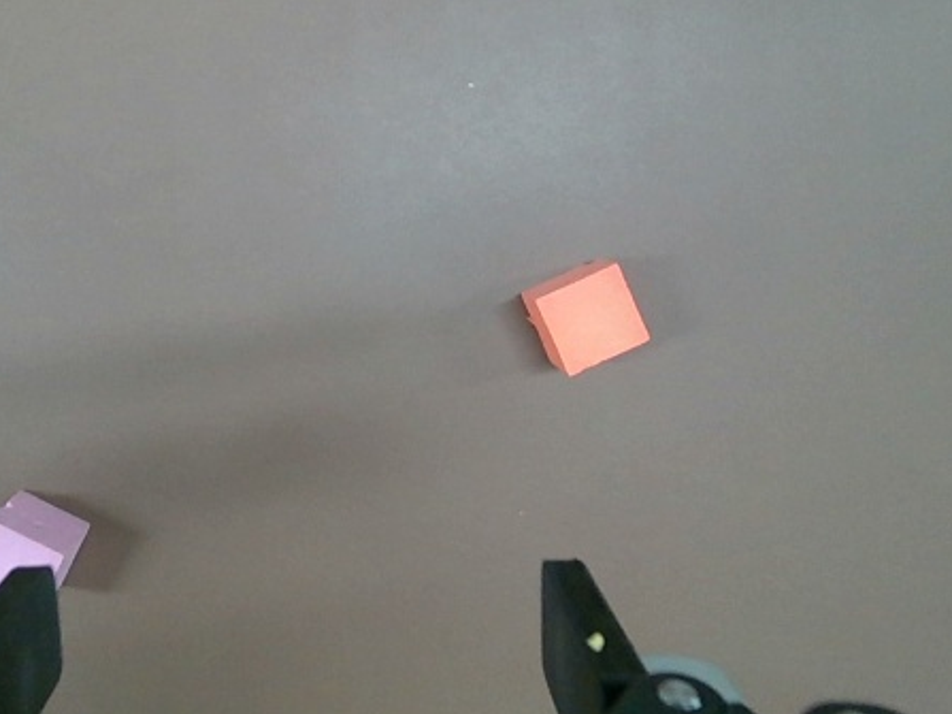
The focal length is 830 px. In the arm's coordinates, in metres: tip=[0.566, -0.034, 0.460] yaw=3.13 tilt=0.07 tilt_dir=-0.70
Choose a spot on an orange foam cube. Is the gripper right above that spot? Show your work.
Orange foam cube: pixel (586, 318)
Going straight down, the gripper lands at: (370, 309)
Gap right in the picture ≈ 0.150 m
Gap up in the picture ≈ 0.000 m
Picture right, in the arm's axes = (cos(yaw), sin(yaw)) = (cos(3.13), sin(3.13)) = (-1.000, 0.012)
Picture up, in the arm's axes = (-sin(yaw), cos(yaw)) = (-0.012, -1.000)
Move = gap right × picture right + gap up × picture up = 0.150 × (-1.000, 0.012) + 0.000 × (-0.012, -1.000) = (-0.150, 0.002) m
Goal = tip + move = (0.566, -0.034) + (-0.150, 0.002) = (0.416, -0.032) m
Distance to move = √((-0.150)² + 0.002²) = 0.150 m
Lined up (within 0.02 m)? 0.150 ≥ 0.02, so no
